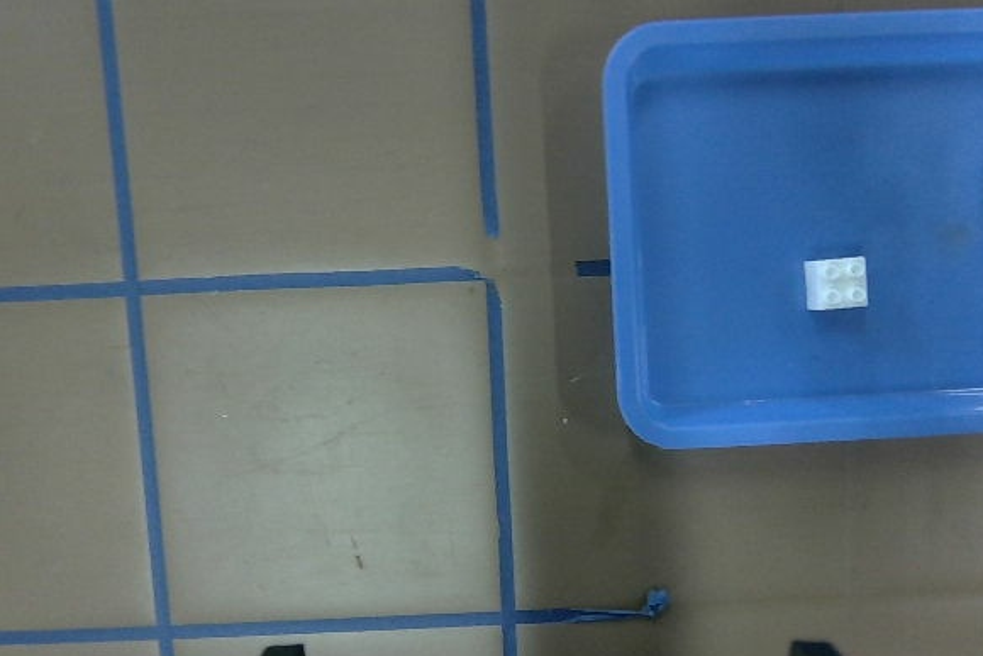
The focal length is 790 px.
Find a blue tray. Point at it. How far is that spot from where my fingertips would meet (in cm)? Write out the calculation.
Where the fingertips would meet: at (551, 651), depth ~ 16.0 cm
Blue tray: at (775, 144), depth ~ 50.0 cm
Forward = object depth - fingertip depth = 50.0 - 16.0 = 34.0 cm
Right of the fingertips ~ 16.9 cm
Down from the fingertips ~ -20.0 cm
Total distance = sqrt(forward**2 + right**2 + down**2) = sqrt(34.0**2 + 16.9**2 + (-20.0)**2) = 42.9 cm
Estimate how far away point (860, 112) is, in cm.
49.6
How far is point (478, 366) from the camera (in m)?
0.526
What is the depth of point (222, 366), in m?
0.536
